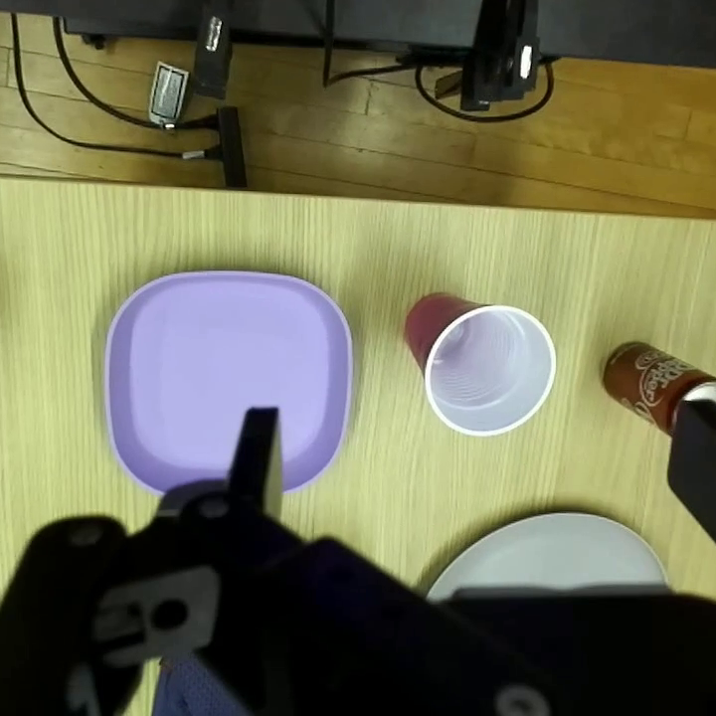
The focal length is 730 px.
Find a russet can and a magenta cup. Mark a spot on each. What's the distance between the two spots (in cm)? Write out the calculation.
Russet can: at (655, 379), depth: about 57.4 cm
Magenta cup: at (482, 367), depth: about 56.6 cm
Gap in the image plane: about 13.9 cm
Depth gap = 57.4 - 56.6 = 0.8 cm
Straight-line distance = sqrt(gap in the image plane^2 + depth gap^2) = sqrt(13.9^2 + 0.8^2) = 13.9 cm
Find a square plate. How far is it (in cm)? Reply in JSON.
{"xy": [225, 362], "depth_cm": 57.3}
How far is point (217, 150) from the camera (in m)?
1.205
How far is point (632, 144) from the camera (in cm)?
134.9
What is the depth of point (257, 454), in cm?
13.5
